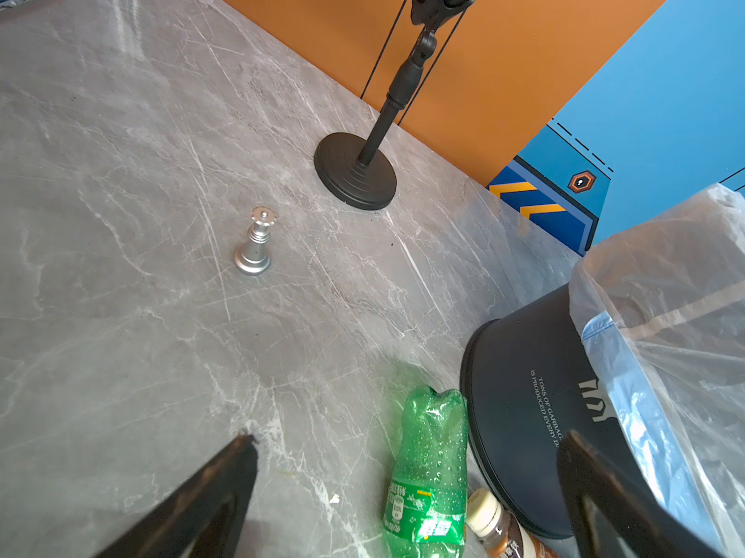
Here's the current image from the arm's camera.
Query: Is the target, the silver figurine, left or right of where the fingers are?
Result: left
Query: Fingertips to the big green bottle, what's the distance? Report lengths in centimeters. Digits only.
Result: 16.7
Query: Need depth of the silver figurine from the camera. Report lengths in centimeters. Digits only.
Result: 26.7
